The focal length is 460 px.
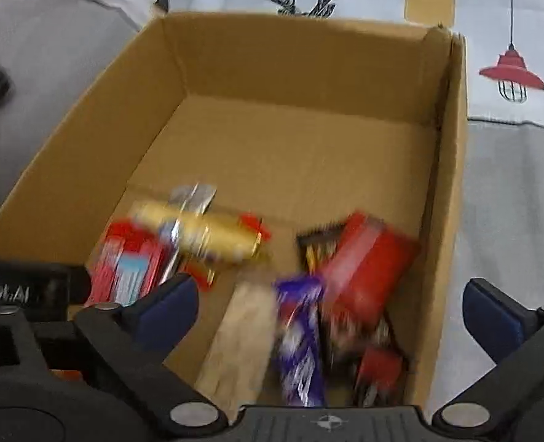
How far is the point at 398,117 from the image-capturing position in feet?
1.317

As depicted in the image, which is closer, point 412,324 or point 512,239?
point 412,324

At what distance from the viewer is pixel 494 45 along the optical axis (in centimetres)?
44.2

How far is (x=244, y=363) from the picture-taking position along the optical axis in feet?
0.893

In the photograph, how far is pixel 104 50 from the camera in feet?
1.320

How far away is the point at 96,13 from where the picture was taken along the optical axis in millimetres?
405

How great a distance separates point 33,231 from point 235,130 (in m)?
0.211

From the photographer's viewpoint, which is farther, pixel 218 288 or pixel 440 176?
pixel 218 288

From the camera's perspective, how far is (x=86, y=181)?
35.8cm

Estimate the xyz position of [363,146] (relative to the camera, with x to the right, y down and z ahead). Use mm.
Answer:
(80, -65, 396)

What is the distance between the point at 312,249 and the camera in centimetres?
32.6

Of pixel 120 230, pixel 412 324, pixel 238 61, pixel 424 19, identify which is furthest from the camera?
pixel 424 19

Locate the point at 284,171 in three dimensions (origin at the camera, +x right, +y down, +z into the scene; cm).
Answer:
(1.1, -4.3, 39.4)

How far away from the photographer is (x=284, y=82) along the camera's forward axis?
41.8 centimetres

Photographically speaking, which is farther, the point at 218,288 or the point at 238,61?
the point at 238,61

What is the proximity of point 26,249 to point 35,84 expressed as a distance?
147mm

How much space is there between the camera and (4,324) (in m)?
0.085

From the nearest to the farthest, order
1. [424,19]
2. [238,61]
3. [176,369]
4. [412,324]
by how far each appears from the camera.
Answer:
[412,324] → [176,369] → [238,61] → [424,19]

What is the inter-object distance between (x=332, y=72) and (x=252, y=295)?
211 millimetres

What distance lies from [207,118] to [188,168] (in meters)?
0.065

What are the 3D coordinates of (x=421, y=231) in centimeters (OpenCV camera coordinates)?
(10.9, 0.9, 32.7)

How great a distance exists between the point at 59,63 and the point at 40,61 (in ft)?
0.063

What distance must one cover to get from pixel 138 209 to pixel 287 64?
184 millimetres
